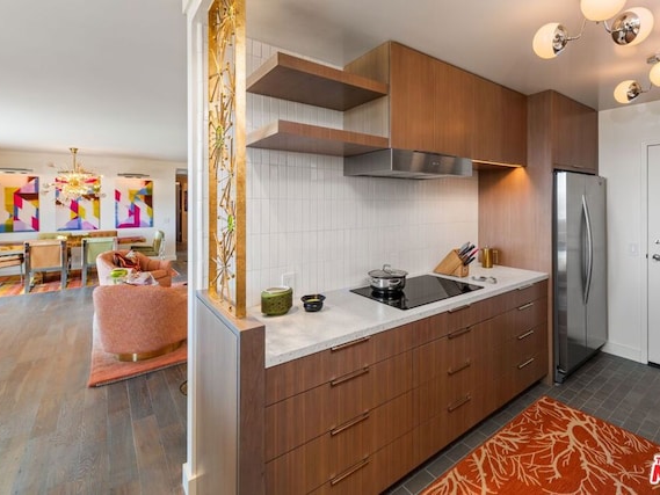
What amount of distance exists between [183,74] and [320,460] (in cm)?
298

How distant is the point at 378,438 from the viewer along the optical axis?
161 cm

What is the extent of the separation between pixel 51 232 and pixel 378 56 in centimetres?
779

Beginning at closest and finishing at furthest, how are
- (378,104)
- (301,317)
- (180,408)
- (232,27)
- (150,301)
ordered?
(232,27)
(301,317)
(378,104)
(180,408)
(150,301)

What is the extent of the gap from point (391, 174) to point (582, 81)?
5.71 feet

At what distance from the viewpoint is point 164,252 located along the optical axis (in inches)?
317

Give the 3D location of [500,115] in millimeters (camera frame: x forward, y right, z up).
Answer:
(2616, 1337, 1035)

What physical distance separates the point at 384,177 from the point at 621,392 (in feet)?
8.36

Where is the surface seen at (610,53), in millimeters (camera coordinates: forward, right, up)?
(2095, 1771, 1221)

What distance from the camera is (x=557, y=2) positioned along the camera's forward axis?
1594 mm

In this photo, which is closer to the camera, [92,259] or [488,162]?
[488,162]

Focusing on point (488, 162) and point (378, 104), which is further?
point (488, 162)

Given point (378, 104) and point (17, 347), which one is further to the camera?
point (17, 347)

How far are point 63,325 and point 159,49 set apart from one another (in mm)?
3682

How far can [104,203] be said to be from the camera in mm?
7459

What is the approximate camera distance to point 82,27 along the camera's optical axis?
205 centimetres

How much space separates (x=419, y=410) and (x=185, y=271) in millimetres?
6978

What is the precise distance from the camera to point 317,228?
2.13 meters

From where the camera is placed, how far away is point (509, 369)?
240 centimetres

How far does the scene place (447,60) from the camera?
2.22m

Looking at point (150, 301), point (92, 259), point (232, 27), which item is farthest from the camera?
point (92, 259)

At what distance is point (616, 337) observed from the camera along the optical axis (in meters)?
3.31

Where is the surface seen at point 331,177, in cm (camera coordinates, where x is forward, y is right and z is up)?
(219, 1, 45)
